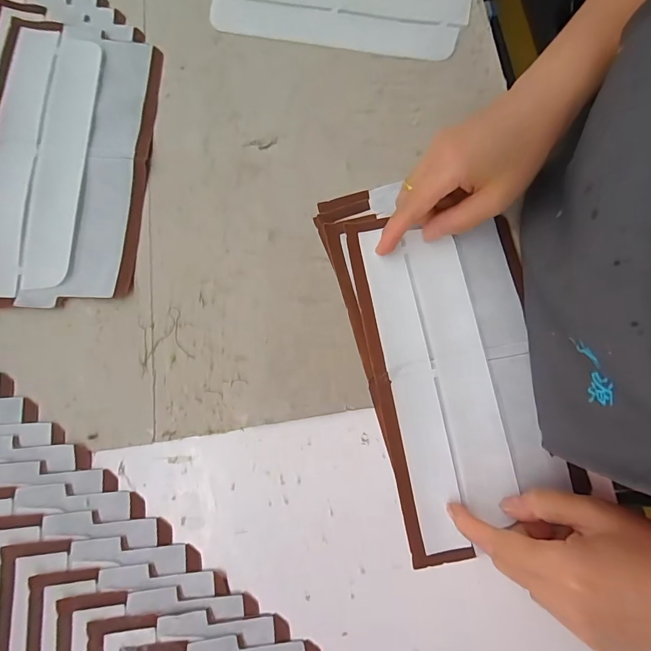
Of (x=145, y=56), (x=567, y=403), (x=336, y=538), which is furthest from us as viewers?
(x=145, y=56)

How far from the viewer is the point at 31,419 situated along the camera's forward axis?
279mm

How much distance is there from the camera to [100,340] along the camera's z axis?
0.289 meters

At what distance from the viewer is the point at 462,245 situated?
0.289 m

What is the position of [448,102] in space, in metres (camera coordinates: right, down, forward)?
(0.102, -0.184, 0.316)

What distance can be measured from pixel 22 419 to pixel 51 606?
0.404ft

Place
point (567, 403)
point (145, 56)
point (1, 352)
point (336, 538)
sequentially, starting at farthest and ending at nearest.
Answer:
1. point (145, 56)
2. point (1, 352)
3. point (336, 538)
4. point (567, 403)

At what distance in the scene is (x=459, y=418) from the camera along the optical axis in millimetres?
261

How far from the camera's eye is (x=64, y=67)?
1.087 feet

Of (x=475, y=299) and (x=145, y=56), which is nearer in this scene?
(x=475, y=299)

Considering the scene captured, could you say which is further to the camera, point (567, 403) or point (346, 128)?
point (346, 128)

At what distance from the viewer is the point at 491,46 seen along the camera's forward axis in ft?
1.068

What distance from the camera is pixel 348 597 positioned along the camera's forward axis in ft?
0.825

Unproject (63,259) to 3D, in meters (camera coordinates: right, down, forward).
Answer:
(-0.198, -0.050, 0.298)

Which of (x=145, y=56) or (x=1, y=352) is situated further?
(x=145, y=56)

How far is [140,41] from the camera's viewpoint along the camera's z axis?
34.4cm

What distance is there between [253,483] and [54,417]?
0.150 meters

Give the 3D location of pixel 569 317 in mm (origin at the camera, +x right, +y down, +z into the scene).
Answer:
(134, -4, 207)

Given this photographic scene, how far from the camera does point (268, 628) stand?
24.9cm

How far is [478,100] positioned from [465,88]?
0.017 metres

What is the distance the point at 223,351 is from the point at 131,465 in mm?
101

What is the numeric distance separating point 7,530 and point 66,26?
0.399 meters

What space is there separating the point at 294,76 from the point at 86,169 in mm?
186
